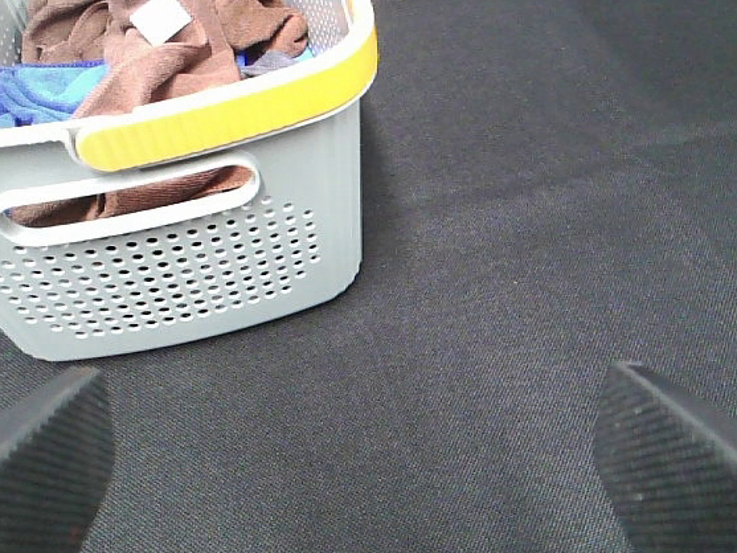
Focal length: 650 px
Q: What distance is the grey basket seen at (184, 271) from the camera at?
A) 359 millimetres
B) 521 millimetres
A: A
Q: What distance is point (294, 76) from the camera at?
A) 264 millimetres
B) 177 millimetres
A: A
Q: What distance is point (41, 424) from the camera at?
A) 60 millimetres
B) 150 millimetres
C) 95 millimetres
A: C
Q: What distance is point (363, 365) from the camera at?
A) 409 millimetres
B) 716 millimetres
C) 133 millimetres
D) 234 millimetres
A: A
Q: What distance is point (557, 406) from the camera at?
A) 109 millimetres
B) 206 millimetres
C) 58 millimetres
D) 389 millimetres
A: D
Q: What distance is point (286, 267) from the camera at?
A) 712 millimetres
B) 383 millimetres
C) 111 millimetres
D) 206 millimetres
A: B
